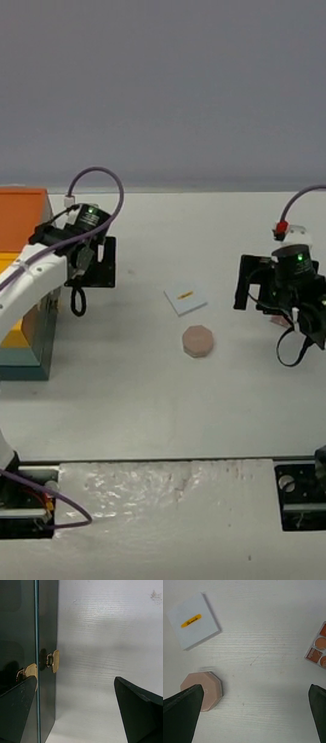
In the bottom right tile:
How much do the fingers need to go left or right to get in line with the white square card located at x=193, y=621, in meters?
left: 0.105 meters
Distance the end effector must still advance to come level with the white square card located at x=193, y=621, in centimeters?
about 17.0 centimeters
